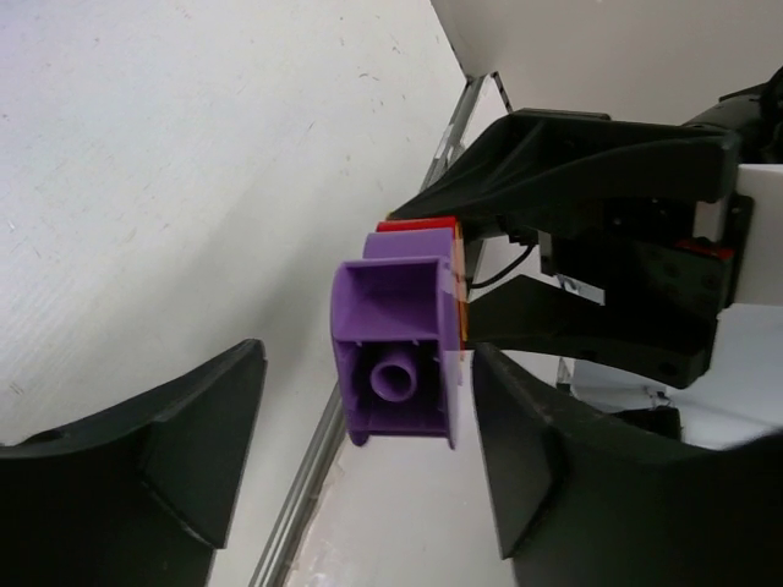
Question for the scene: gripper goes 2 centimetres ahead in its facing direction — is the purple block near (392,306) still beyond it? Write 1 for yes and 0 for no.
0
